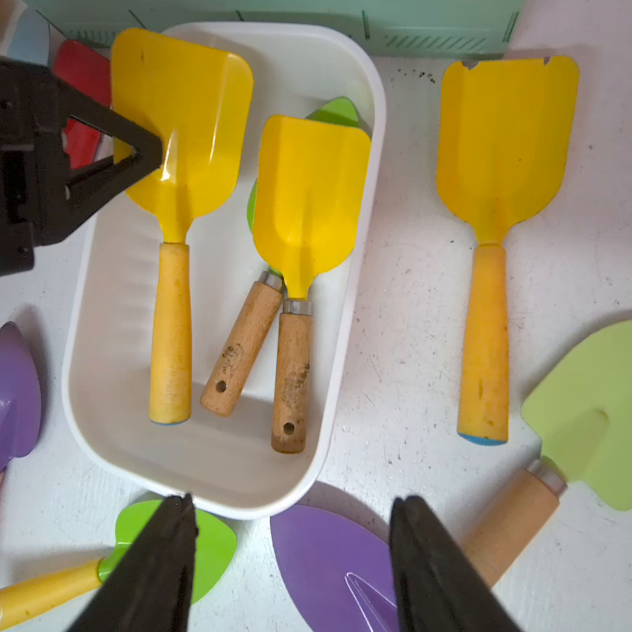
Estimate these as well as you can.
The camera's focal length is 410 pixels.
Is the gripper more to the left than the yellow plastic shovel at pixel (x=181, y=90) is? No
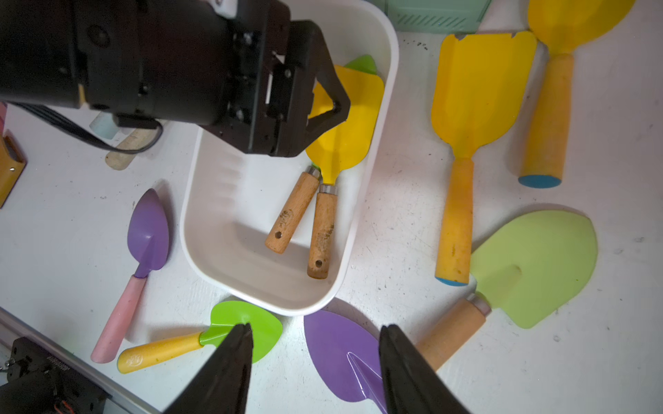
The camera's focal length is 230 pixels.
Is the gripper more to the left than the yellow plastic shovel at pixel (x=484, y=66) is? Yes
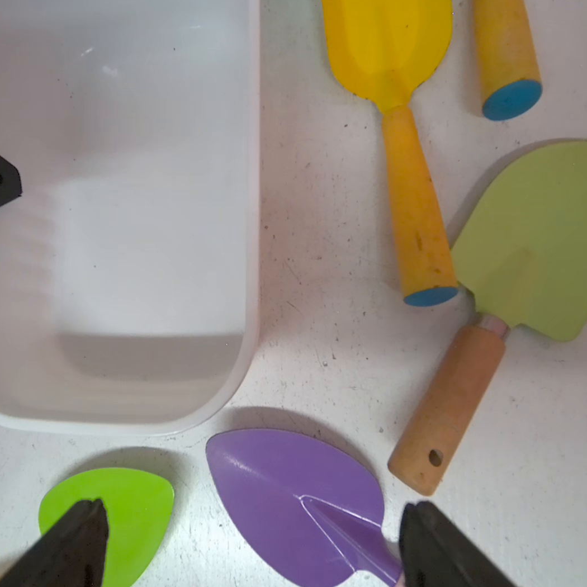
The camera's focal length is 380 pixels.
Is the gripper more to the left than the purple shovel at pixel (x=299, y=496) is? Yes
